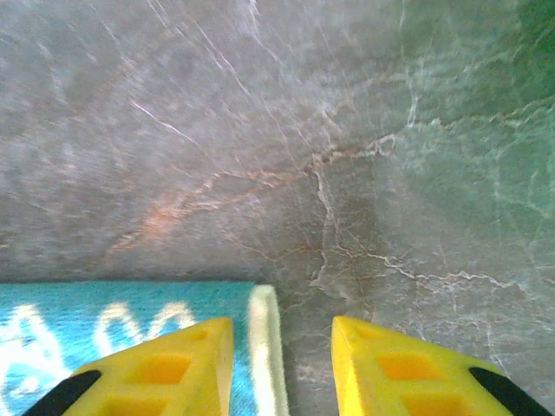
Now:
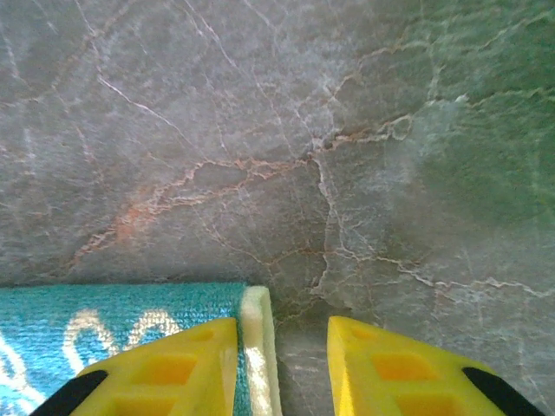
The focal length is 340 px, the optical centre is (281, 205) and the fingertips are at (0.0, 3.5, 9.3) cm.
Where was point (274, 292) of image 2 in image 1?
[280, 285]
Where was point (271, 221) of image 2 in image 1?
[278, 223]
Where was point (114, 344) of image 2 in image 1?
[139, 332]
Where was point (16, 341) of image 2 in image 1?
[55, 329]
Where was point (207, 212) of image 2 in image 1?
[223, 216]
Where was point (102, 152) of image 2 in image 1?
[132, 164]
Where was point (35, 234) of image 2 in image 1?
[70, 235]
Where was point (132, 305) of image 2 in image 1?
[155, 298]
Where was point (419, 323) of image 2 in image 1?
[403, 311]
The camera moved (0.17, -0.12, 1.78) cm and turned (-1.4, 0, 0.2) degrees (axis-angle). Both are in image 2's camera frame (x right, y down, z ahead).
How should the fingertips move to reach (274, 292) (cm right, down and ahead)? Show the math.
Same point in image 1: (280, 285)
Lens distortion: small
Without the rotation = (280, 285) rotated by (1.4, 0, -0.2) degrees = (280, 276)
Shift in y = 276 - 292 = -16 px
Pixels from centre = 276 - 205 = 71 px
Depth = (focal length * move down - pixels from centre * move ahead) / shift = (340 * (-0.12) - 71 * 1.78) / (-16) = (-40.8 - 126.38) / (-16) = -167.18 / (-16) = 10.4 cm
Right of the camera = (x - centre x) * depth / focal length = (274 - 281) * 10.4 / 340 = -0.2 cm
Down from the camera = (y - centre y) * depth / focal length = (292 - 205) * 10.4 / 340 = 2.7 cm
From the fingertips = (right, down, depth) - fingertips = (-0.2, 2.7, 10.4) - (0.0, 3.5, 9.3) = (-0.2, -0.8, 1.1) cm
Between the fingers? maybe
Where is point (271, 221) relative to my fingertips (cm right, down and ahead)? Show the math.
Same point in image 1: (278, 223)
Lens distortion: small
Without the rotation = (278, 223) rotated by (1.4, 0, -0.2) degrees = (278, 215)
Shift in x = 278 - 271 = 7 px, too small to triangulate
Estimated depth: about 10.0 cm
Right of the camera = (x - centre x) * depth / focal length = (271 - 281) * 10.0 / 340 = -0.3 cm
Down from the camera = (y - centre y) * depth / focal length = (221 - 205) * 10.0 / 340 = 0.5 cm
From the fingertips = (right, down, depth) - fingertips = (-0.3, 0.5, 10.0) - (0.0, 3.5, 9.3) = (-0.3, -3.0, 0.7) cm
Between the fingers? no
